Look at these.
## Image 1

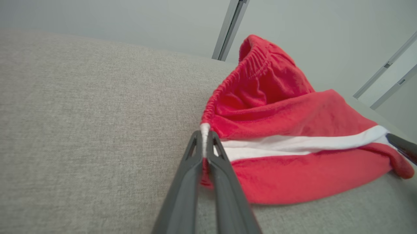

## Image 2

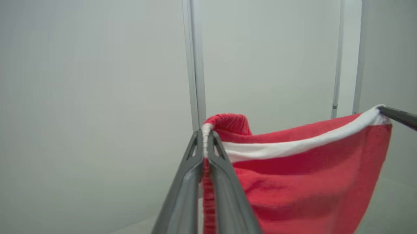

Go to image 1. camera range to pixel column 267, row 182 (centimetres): 12.0
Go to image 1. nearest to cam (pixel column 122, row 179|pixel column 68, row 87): pixel column 122, row 179
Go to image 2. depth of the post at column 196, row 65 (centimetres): 58.7
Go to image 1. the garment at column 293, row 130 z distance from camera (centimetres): 14.2
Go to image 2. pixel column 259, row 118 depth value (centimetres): 75.9
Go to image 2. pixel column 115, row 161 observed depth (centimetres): 51.7
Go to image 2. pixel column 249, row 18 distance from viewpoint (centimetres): 63.8
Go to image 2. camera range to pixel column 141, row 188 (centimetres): 56.8
